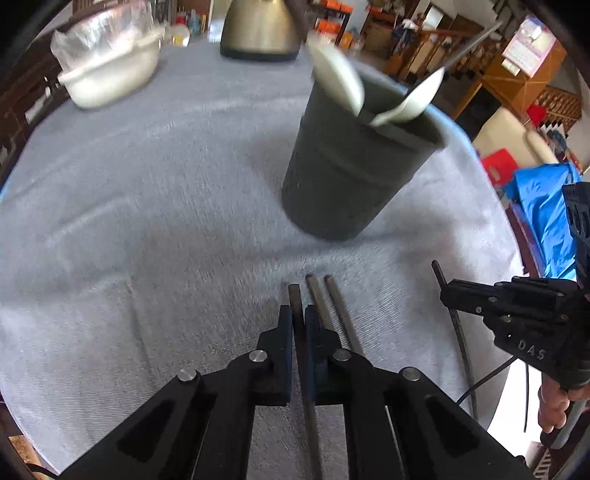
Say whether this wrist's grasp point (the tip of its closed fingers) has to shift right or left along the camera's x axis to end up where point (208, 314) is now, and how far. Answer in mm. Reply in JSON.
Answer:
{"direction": "left", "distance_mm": 52}

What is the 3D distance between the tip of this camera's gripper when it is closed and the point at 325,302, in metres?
0.028

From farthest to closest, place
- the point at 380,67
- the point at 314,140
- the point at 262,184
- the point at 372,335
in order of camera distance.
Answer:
the point at 380,67, the point at 262,184, the point at 372,335, the point at 314,140

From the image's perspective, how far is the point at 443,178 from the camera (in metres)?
0.258

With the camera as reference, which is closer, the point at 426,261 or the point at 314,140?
the point at 314,140

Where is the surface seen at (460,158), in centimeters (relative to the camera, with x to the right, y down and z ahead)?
(29.2, -16.6, 29.3)

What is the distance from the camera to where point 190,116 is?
198 millimetres

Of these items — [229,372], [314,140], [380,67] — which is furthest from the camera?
[380,67]

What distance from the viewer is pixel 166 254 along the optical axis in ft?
0.448

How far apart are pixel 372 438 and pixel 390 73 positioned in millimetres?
3294

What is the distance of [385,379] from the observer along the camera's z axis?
0.068 metres

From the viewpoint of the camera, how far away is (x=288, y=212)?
0.550 ft

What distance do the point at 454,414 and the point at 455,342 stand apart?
0.159 m

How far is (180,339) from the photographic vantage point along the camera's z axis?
118 millimetres

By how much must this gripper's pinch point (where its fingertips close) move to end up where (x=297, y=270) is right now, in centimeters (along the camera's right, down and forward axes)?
(0.2, -2.4, 2.4)

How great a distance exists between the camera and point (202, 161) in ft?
0.574

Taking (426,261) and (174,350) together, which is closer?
(174,350)

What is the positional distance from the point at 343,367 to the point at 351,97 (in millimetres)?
103

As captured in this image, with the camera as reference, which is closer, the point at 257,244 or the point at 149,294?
the point at 149,294

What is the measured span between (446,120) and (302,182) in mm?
470

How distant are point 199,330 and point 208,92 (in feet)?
0.922

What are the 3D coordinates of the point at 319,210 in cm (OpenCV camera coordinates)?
(1.6, -2.7, 14.2)

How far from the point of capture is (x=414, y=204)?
21.6cm

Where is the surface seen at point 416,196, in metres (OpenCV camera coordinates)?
(0.136, -0.063, 0.221)

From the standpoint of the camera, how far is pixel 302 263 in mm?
157

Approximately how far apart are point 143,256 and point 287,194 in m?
0.111

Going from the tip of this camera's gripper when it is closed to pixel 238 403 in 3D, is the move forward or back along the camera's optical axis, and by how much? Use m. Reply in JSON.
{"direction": "back", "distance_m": 0.073}
